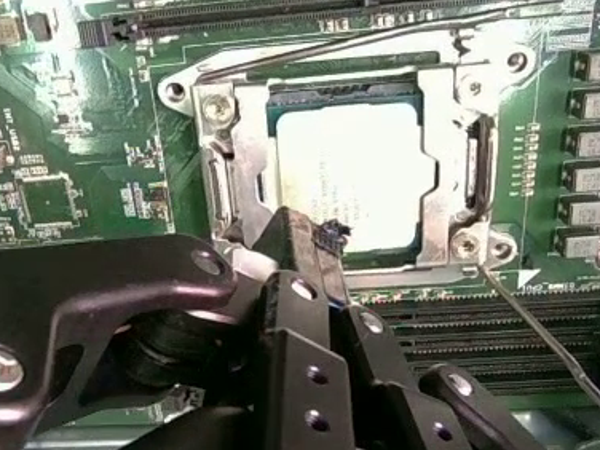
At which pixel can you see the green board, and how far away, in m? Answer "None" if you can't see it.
(16, 112), 0.18 m
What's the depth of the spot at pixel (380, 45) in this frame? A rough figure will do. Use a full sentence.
In this image, the depth of the spot at pixel (380, 45) is roughly 0.18 m.
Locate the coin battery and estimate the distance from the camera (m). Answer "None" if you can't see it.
None
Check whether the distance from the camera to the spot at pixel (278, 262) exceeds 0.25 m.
No.
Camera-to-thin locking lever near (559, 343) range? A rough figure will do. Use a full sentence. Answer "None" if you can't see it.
The camera's distance to the thin locking lever near (559, 343) comes out to 0.21 m.
